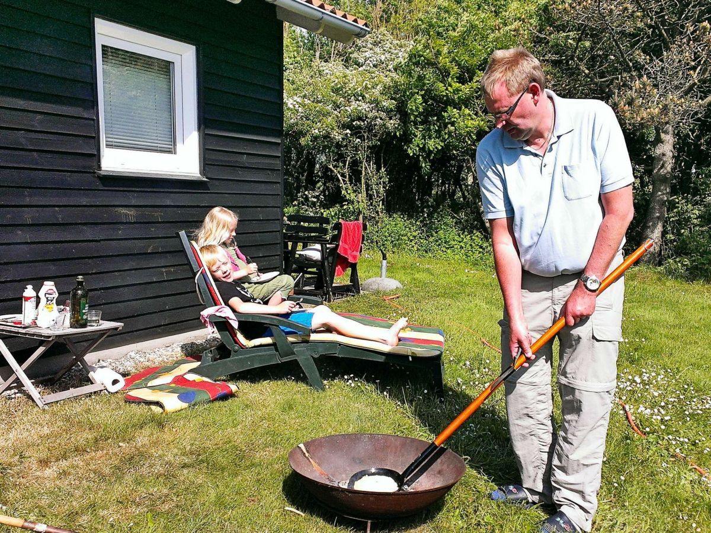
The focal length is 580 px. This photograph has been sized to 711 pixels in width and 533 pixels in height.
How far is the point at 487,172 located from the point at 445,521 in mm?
1576

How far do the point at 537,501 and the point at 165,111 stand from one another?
4735 mm

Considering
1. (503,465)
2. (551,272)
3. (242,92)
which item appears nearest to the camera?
(551,272)

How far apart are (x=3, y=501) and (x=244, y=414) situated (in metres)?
1.41

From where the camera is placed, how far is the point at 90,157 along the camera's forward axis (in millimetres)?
4844

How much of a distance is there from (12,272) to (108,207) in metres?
0.96

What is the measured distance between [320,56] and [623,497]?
2252 centimetres

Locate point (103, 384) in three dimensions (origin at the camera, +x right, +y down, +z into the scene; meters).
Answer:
(-1.78, 0.84, 4.09)

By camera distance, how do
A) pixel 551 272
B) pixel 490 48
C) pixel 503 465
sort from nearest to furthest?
pixel 551 272 → pixel 503 465 → pixel 490 48

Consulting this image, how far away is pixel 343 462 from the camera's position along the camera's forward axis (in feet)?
9.04

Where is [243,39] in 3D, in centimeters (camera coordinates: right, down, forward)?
(-119, -240, 614)

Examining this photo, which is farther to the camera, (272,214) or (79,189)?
(272,214)

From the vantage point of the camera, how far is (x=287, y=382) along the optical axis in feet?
14.2

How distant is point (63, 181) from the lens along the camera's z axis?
466cm

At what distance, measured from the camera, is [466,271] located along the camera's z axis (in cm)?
1059

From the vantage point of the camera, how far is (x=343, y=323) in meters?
4.32

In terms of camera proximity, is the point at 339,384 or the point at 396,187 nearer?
the point at 339,384

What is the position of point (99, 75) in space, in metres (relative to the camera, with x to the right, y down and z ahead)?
(-2.17, -1.62, 4.92)

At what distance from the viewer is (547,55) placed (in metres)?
11.3

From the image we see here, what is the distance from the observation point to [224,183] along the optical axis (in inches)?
241

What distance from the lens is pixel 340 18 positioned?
6203 mm

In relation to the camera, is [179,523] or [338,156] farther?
[338,156]

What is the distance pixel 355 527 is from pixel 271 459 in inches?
29.8
